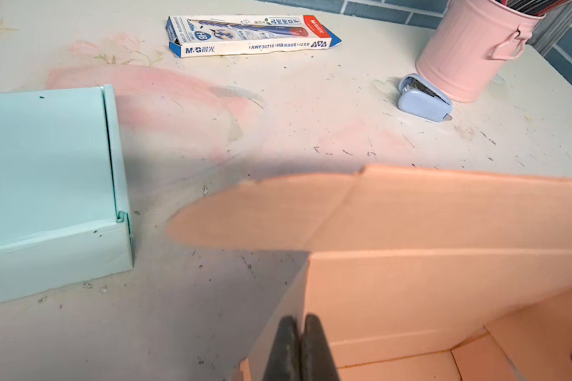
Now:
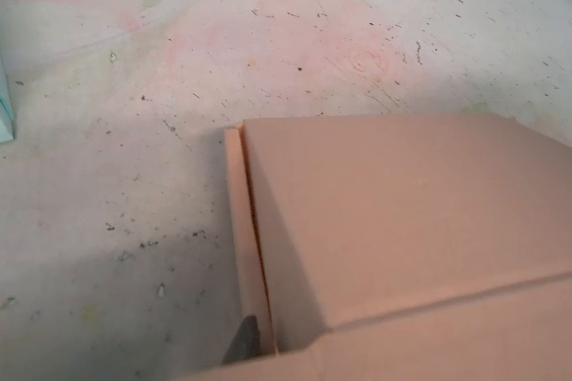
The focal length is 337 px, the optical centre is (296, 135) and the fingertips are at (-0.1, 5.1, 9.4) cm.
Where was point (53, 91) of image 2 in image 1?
[161, 222]
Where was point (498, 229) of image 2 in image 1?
out of view
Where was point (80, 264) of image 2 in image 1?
out of view
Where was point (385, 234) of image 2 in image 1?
out of view
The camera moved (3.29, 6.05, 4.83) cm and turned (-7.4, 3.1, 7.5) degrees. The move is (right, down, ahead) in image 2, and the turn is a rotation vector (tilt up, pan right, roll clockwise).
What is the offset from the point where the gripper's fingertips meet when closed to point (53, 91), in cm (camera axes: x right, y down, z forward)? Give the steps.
Same point in image 1: (161, 222)
Lens distortion: small, but non-square pixels can throw off triangulation
Estimated depth ≈ 18.2 cm
Right of the camera = (x - centre x) · depth / focal length = (53 - 296) · 18.2 / 337 = -13.1 cm
Down from the camera = (y - centre y) · depth / focal length = (91 - 135) · 18.2 / 337 = -2.4 cm
Offset = (right, down, depth) - fingertips = (-13.1, -2.4, 18.2) - (-0.1, 5.1, 9.4) = (-13.0, -7.5, 8.8) cm
Would the fingertips close on that exact spot? no
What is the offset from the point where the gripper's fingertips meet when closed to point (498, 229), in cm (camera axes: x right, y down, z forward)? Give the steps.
Same point in image 1: out of view, so can't triangulate
Estimated depth ≈ 9.3 cm
Right of the camera ≈ 5.6 cm
Down from the camera ≈ 2.4 cm
Offset = (right, down, depth) - fingertips = (5.6, 2.4, 9.3) - (-0.1, 5.1, 9.4) = (5.7, -2.7, -0.1) cm
Would the fingertips close on that exact spot? no
